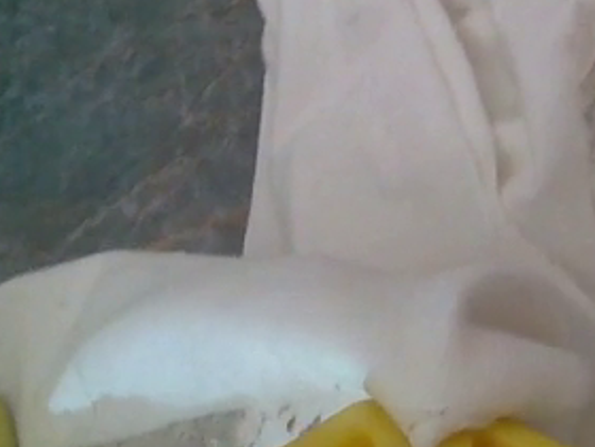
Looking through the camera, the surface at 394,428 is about 0.086 m away.
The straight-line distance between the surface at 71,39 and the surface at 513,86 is 0.246 m.
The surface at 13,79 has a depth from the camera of 0.435 m.
